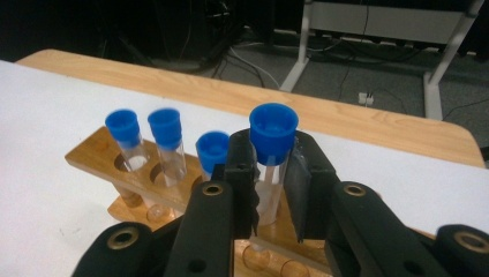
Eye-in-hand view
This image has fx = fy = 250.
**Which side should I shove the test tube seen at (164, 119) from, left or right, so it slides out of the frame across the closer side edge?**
right

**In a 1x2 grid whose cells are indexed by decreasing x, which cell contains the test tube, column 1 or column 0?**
column 1

